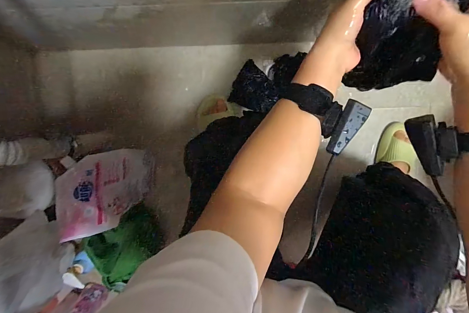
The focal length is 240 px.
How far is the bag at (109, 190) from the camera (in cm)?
63.7
